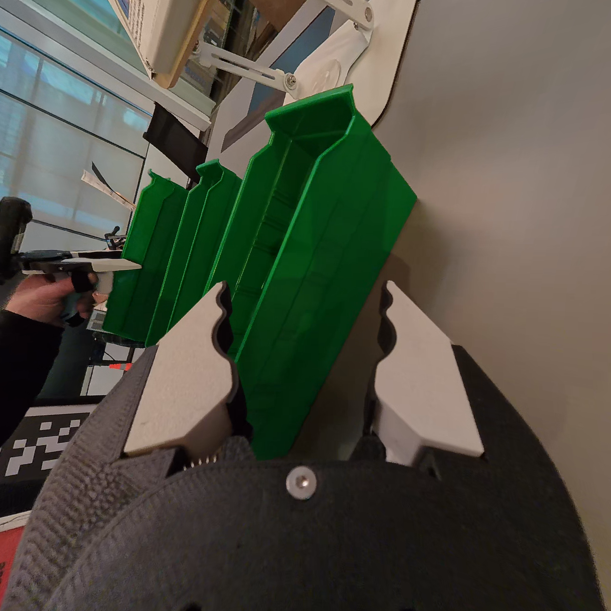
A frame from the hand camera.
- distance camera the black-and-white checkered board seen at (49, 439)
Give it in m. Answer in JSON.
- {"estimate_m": 0.640}
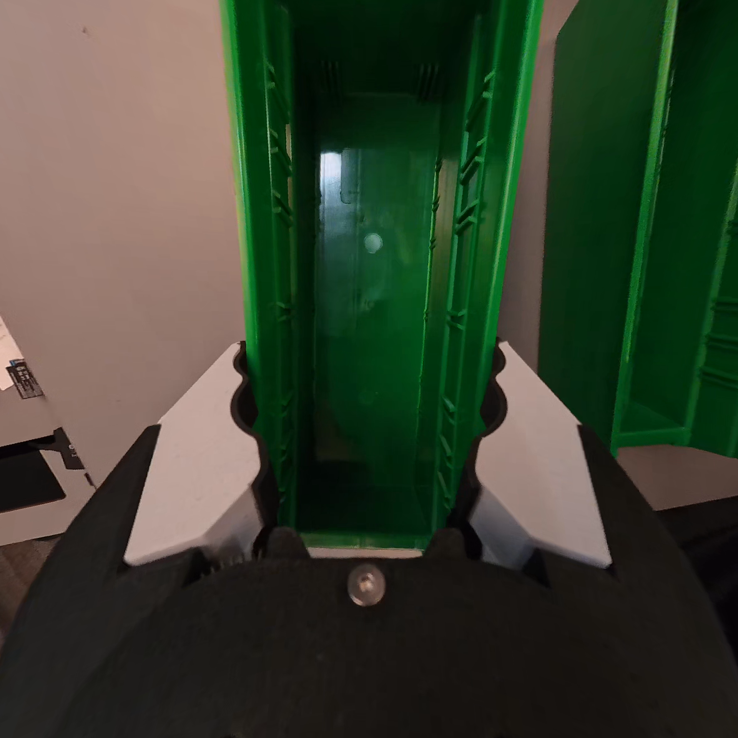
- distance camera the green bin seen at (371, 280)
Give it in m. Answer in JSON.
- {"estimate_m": 0.191}
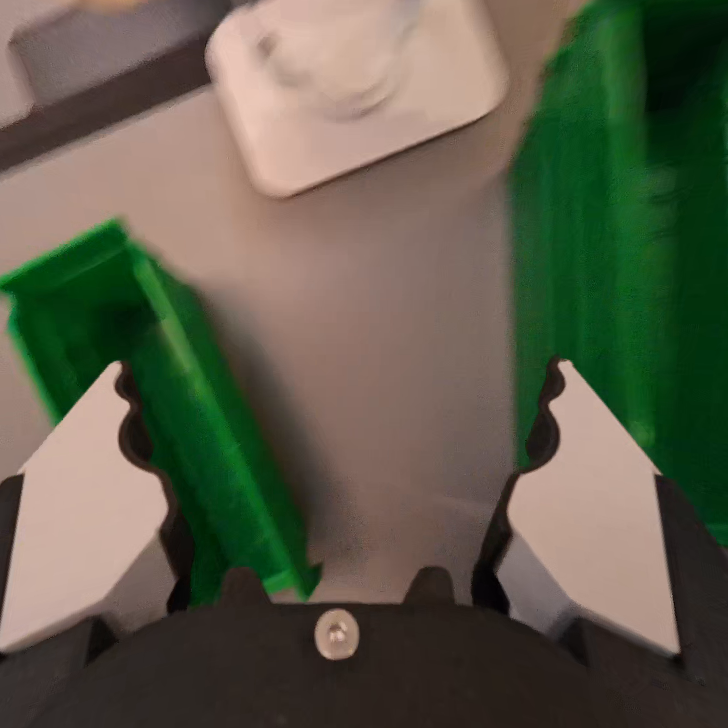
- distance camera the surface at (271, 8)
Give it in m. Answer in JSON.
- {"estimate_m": 0.334}
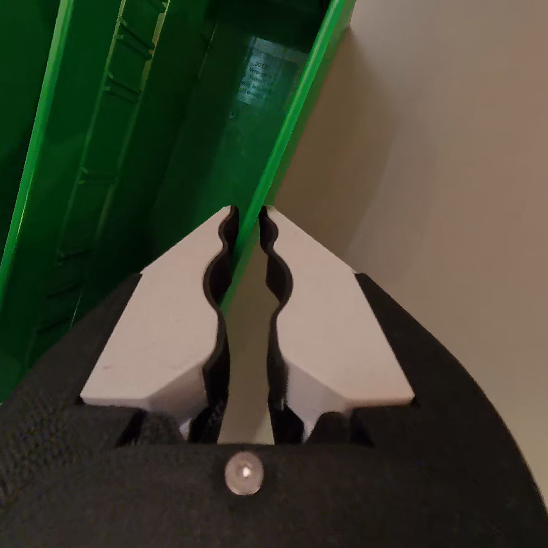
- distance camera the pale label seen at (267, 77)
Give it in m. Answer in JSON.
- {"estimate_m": 0.198}
